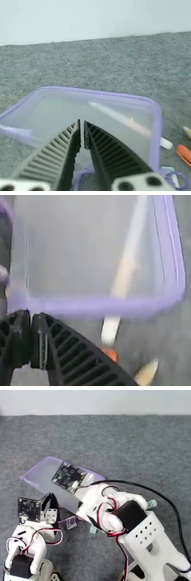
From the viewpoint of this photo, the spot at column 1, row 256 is 273 mm away.
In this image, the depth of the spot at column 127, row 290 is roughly 303 mm.
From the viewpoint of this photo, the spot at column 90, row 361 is 106 mm away.
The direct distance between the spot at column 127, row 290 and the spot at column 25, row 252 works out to 90 mm.
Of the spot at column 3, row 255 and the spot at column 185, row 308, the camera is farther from the spot at column 185, row 308.
